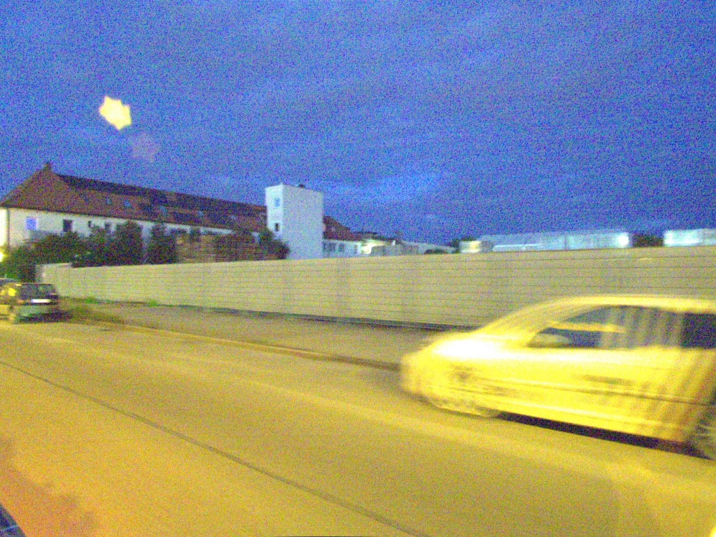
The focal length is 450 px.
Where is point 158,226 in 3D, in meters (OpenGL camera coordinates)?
(-21.68, 4.46, -47.01)

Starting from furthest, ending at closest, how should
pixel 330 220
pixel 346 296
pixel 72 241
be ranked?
pixel 330 220 > pixel 72 241 > pixel 346 296

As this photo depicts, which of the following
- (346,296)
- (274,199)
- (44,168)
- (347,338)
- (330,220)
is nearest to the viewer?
(347,338)

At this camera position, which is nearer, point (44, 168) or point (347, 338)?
point (347, 338)

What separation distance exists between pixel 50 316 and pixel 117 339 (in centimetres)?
641

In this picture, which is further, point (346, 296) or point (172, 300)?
point (172, 300)

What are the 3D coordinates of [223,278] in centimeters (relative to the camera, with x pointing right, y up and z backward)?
(-557, -41, -1815)

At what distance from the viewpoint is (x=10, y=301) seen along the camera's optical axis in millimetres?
14881

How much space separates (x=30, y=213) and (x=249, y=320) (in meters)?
35.7

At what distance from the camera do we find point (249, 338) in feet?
37.3

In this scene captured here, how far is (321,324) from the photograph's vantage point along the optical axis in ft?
50.2

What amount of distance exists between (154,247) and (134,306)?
82.7 feet

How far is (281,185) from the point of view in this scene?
199ft

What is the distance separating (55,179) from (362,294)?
42940 mm

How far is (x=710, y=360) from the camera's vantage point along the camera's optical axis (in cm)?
393

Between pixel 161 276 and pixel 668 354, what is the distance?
20.9 meters

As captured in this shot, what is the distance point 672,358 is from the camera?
4058 mm

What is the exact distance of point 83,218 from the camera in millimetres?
42679

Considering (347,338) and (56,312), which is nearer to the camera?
(347,338)

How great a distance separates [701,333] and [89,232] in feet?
154

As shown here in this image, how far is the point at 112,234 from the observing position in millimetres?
44979

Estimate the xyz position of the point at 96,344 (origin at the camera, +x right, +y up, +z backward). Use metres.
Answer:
(-6.56, -1.85, -10.78)

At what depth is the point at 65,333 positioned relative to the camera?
13127 mm
